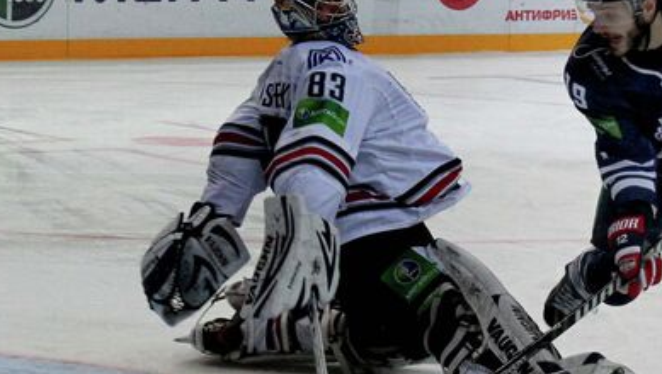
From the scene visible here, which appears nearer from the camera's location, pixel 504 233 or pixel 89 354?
pixel 89 354

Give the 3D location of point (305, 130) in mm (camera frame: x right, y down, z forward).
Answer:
(-50, -112, 7682)

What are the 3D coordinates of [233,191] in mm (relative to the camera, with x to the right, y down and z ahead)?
(-215, 9, 8643)

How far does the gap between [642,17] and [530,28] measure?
785 inches

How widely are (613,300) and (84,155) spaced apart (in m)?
8.04

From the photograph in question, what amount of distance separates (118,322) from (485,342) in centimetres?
214

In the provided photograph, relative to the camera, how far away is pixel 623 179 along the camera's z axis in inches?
303

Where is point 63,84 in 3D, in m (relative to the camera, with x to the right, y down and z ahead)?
(-1.45, -0.56, 21.13)

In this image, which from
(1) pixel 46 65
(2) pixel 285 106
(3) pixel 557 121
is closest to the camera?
(2) pixel 285 106

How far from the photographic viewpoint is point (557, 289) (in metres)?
9.15

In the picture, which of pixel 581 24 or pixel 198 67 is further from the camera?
pixel 581 24

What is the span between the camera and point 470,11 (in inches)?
1057

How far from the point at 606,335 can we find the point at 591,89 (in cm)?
197

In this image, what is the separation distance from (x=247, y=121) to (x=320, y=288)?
4.09ft

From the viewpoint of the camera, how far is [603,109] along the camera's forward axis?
7.82 metres

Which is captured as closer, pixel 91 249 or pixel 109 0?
pixel 91 249

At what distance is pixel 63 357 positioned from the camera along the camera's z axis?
29.4 ft

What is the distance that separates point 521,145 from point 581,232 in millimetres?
4445

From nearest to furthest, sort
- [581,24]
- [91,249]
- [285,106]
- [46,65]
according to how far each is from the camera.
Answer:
[285,106]
[91,249]
[46,65]
[581,24]

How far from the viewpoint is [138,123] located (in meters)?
18.2

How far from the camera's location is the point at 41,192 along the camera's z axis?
13902 mm

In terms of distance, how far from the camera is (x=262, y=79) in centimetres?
840

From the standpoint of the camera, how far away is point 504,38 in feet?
89.5
